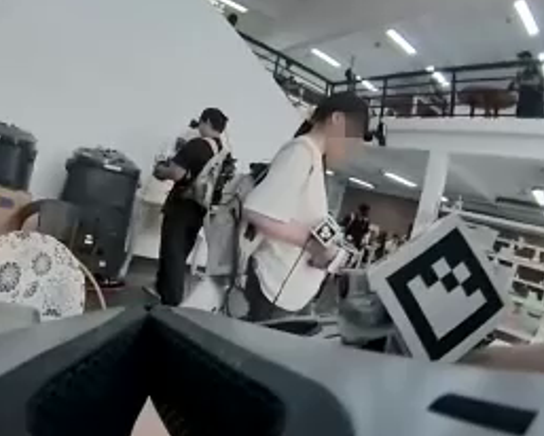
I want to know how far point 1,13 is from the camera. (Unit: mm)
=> The distance from the camera to point 1,13 is 1610 mm.
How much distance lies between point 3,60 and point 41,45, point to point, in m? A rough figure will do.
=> distance from point 3,60 to point 41,45 is roughly 0.36 m
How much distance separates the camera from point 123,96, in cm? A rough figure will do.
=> Point 123,96 has a depth from the camera of 244 cm.
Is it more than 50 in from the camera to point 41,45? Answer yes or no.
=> yes
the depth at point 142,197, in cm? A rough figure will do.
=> The depth of point 142,197 is 250 cm.
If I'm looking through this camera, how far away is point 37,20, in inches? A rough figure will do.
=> The depth of point 37,20 is 71 in.
